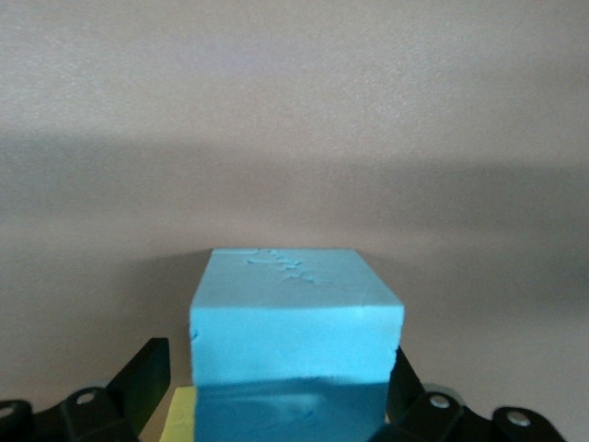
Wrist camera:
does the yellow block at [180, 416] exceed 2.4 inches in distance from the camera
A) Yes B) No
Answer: A)
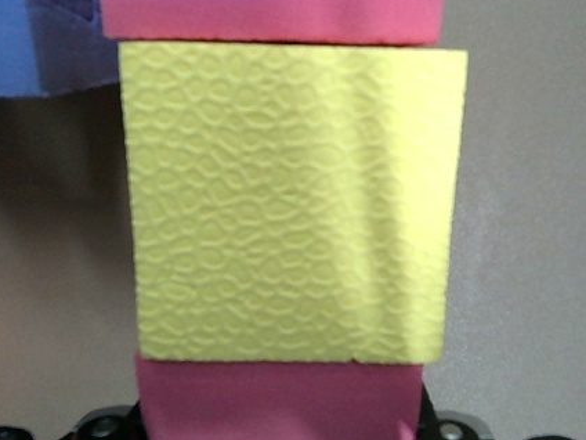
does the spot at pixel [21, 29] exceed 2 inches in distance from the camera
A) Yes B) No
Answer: A)
